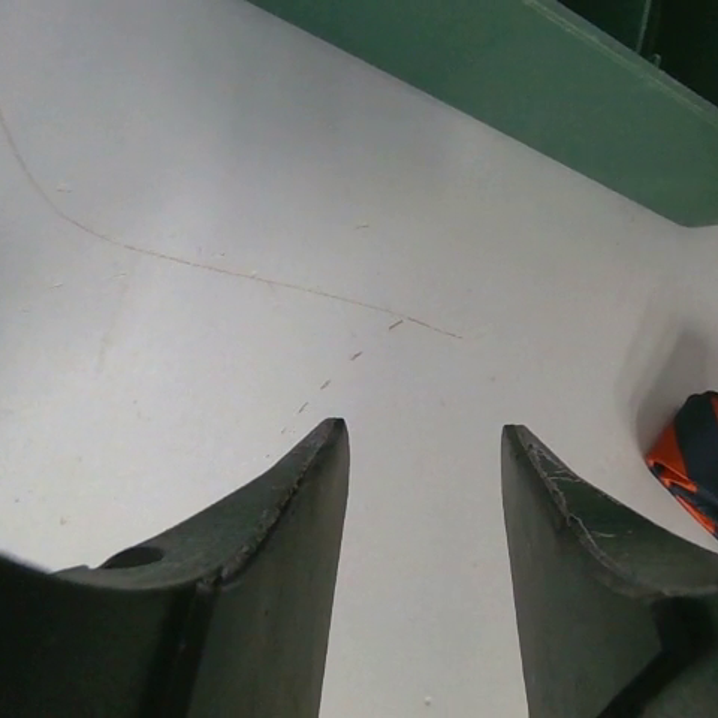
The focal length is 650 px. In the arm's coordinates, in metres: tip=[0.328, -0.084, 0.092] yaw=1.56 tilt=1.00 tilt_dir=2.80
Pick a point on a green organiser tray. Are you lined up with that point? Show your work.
Green organiser tray: at (628, 97)
Where the gripper would land if it went straight down: (311, 418)
Error right in the picture ~ 0.082 m
Error up in the picture ~ 0.103 m
Picture right, in the arm's axes = (cos(yaw), sin(yaw)) = (cos(1.56), sin(1.56)) = (0.011, 1.000)
Picture up, in the arm's axes = (-sin(yaw), cos(yaw)) = (-1.000, 0.011)
Move = error right * picture right + error up * picture up = 0.082 * (0.011, 1.000) + 0.103 * (-1.000, 0.011) = (-0.102, 0.083) m
New position = tip + move = (0.328, -0.084) + (-0.102, 0.083) = (0.226, -0.001) m
Length of the move = sqrt((-0.102)**2 + 0.083**2) = 0.132 m
Lined up (within 0.02 m)? 0.132 >= 0.02, so no
